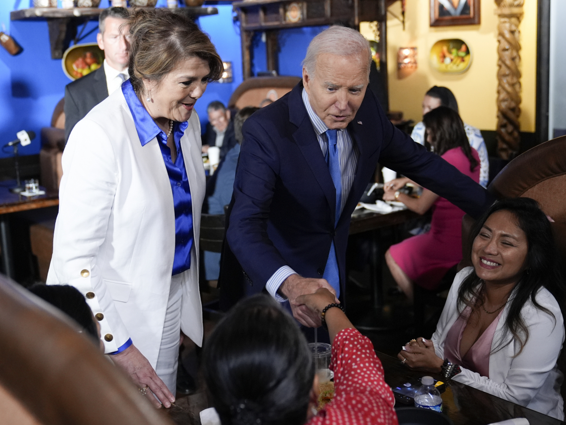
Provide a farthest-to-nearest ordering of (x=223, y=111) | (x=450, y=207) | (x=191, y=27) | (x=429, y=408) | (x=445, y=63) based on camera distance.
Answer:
(x=445, y=63), (x=223, y=111), (x=450, y=207), (x=191, y=27), (x=429, y=408)

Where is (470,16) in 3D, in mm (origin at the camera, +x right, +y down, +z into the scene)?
(2157, -2260, 7035)

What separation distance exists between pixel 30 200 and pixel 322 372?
329cm

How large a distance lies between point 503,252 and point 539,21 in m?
5.17

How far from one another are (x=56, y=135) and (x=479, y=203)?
4.10m

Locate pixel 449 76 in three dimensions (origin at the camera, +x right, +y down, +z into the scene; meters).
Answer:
(2.05, -1.67, 7.52)

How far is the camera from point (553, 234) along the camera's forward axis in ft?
6.22

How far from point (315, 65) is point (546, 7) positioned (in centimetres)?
538

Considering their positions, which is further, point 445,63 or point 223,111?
point 445,63

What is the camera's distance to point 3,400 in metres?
0.61

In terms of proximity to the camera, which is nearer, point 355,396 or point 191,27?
point 355,396

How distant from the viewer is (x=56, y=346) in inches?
20.3

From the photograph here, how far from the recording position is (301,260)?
1.93m

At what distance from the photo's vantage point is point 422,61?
778 cm

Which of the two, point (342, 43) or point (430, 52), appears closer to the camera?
point (342, 43)

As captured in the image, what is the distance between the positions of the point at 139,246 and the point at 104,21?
2.02 metres

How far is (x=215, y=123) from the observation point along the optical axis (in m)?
5.98

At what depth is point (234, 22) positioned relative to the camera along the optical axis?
7467 mm

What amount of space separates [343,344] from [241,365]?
33cm

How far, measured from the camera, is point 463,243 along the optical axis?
221cm

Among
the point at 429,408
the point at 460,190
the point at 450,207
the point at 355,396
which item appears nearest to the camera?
the point at 355,396

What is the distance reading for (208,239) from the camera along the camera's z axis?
352 centimetres

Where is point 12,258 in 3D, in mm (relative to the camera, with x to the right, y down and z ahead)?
(-1873, 317, 4252)
